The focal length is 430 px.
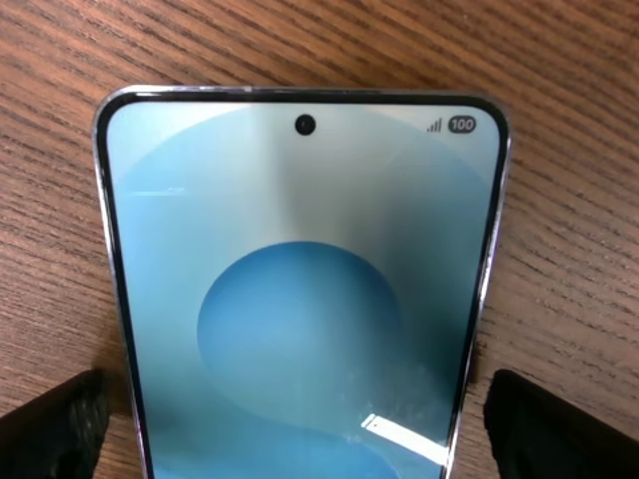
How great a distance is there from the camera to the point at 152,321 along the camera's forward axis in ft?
0.279

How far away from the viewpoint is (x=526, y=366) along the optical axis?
0.338 ft

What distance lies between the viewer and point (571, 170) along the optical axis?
8.8cm

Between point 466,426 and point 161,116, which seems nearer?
point 161,116

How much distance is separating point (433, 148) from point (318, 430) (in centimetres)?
6.5

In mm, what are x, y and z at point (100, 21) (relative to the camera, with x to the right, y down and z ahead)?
(-37, -37, 71)

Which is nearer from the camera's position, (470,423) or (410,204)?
(410,204)

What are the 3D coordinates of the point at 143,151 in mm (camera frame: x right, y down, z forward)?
(-31, -15, 74)

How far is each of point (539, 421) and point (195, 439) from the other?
7.0 centimetres

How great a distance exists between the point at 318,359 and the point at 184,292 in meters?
0.031

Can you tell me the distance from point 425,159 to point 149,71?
0.168 ft

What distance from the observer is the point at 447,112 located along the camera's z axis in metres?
0.077

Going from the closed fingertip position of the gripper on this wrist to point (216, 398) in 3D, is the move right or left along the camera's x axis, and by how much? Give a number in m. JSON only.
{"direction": "left", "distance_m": 0.017}

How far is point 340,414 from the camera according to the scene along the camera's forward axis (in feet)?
0.313

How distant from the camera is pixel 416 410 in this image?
98mm

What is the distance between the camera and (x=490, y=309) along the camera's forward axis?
0.097m

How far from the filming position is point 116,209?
0.253 feet

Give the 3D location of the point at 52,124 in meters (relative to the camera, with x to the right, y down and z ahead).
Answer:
(-0.048, -0.021, 0.075)

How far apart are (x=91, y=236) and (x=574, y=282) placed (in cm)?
10.2

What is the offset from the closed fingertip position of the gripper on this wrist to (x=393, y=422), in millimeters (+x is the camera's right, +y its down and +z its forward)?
(22, 7, 3)

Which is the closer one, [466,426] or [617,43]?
[617,43]

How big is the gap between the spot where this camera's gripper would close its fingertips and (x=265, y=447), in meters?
0.015

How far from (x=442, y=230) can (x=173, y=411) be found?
0.068 meters

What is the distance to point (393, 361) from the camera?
93mm
